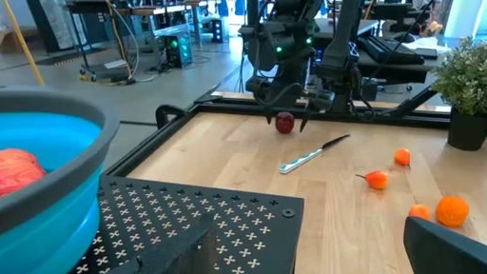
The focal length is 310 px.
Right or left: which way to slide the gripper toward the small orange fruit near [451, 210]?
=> Right!
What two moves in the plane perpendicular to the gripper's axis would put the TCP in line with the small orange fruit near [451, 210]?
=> It's 22.1 cm right and 13.4 cm down.
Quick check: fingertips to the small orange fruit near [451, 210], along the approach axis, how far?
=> That'd be 28.0 cm.
